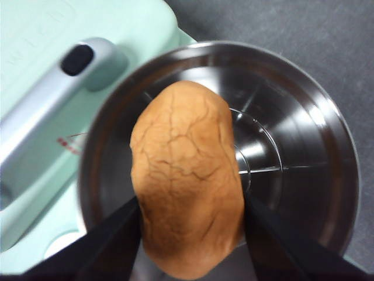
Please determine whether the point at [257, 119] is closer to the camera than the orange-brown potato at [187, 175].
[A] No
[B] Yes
A
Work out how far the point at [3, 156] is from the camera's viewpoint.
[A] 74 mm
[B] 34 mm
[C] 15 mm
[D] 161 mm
D
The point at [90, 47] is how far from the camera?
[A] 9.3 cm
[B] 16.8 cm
B
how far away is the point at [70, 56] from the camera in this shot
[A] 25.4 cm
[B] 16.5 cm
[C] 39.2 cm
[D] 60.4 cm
B
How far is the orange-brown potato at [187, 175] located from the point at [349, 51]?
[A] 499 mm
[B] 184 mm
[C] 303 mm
C
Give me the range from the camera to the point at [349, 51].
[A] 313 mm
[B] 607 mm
A
